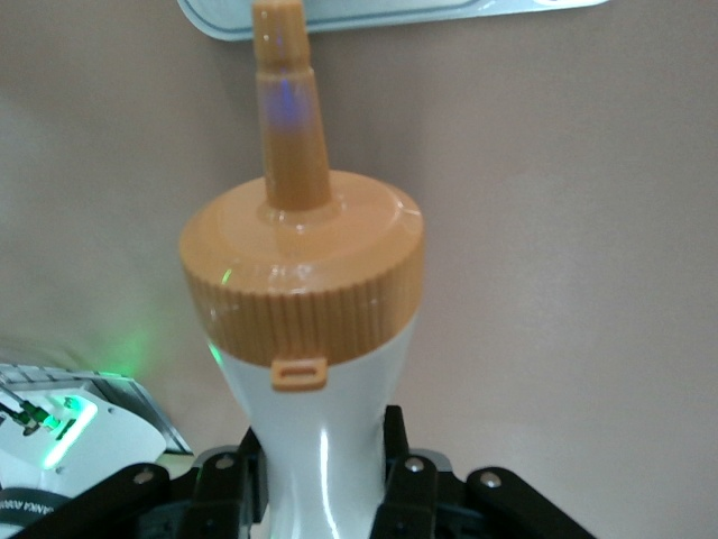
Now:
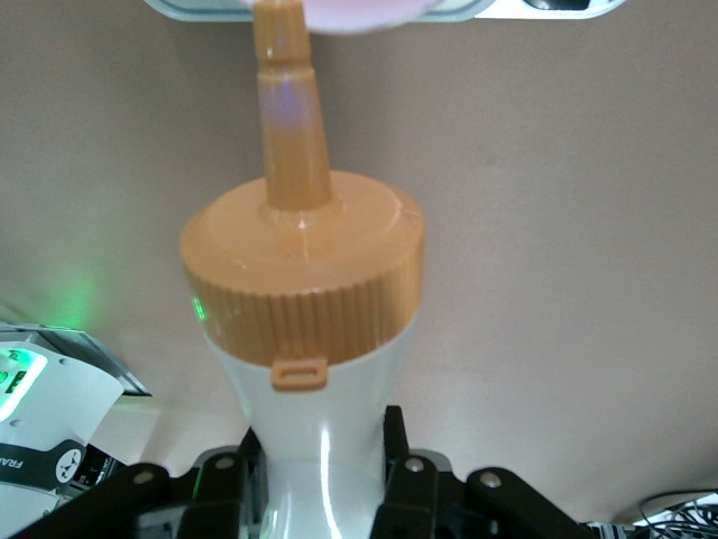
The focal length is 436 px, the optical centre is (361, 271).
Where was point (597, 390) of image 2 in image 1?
[679, 447]
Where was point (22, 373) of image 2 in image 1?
[73, 420]
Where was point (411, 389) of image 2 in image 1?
[462, 445]
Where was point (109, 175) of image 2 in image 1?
[162, 209]
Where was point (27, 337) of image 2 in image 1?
[82, 385]
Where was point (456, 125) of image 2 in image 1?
[482, 134]
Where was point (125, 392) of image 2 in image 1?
[167, 449]
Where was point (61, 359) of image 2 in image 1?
[109, 408]
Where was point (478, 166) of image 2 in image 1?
[509, 176]
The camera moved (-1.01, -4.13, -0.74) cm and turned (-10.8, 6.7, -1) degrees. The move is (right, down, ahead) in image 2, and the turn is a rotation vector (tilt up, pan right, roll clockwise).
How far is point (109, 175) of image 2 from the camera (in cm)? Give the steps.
In image 1: (162, 209)
Lens distortion: small
Without the rotation = (162, 209) rotated by (10.8, -6.7, 1) degrees = (87, 110)
Parallax in y = 110 − 175 = -65 px
Pixels from centre = 110 − 271 = -161 px
Depth = (focal length × move down − pixels from centre × move ahead) / parallax = (436 × (-4.13) − (-161) × (-0.74)) / (-65) = (-1800.68 − 119.14) / (-65) = -1919.82 / (-65) = 29.5 cm
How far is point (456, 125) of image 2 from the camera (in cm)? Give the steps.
In image 1: (482, 134)
Lens distortion: small
Without the rotation = (482, 134) rotated by (10.8, -6.7, 1) degrees = (439, 44)
Parallax in y = 44 − 125 = -81 px
Pixels from centre = 44 − 271 = -227 px
Depth = (focal length × move down − pixels from centre × move ahead) / parallax = (436 × (-4.13) − (-227) × (-0.74)) / (-81) = (-1800.68 − 167.98) / (-81) = -1968.66 / (-81) = 24.3 cm
